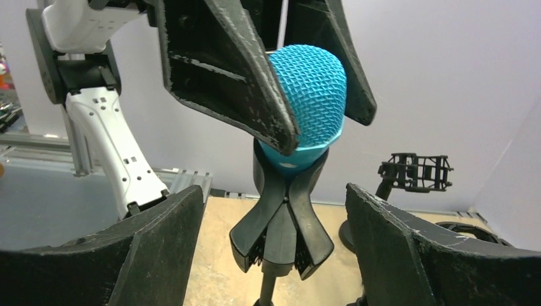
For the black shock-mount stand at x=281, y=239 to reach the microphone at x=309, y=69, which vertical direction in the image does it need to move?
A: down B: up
B: up
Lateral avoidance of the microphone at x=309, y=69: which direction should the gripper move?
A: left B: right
A: left
